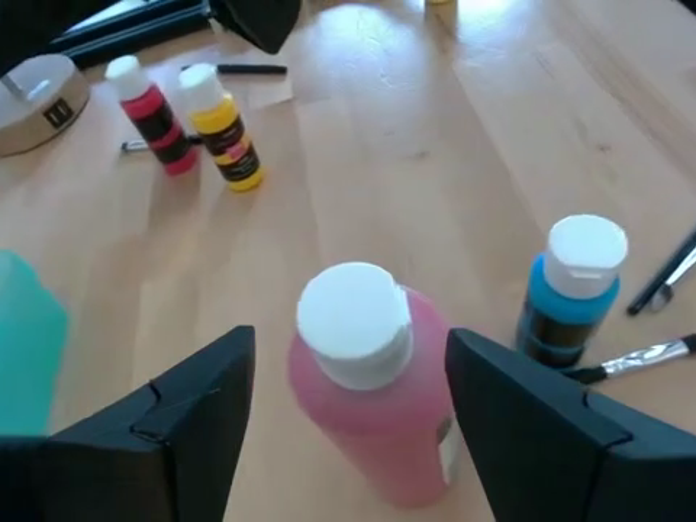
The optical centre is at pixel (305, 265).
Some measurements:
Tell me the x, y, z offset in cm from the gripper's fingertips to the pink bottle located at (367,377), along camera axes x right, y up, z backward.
(0.6, -1.0, -1.1)
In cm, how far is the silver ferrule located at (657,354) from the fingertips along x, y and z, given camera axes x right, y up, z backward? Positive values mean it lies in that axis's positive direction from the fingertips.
(17.0, -2.6, -12.8)
